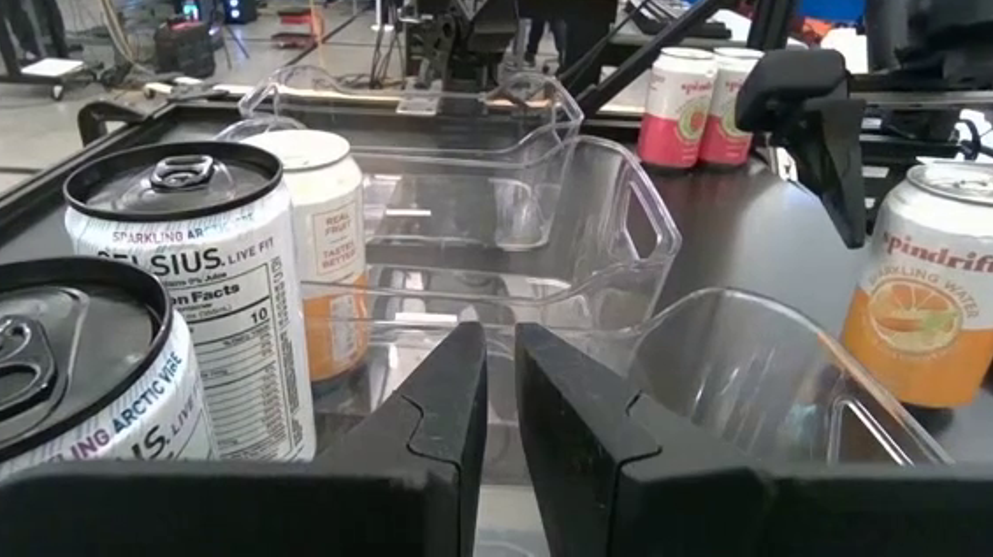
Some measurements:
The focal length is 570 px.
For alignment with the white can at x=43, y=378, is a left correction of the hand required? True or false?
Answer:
True.
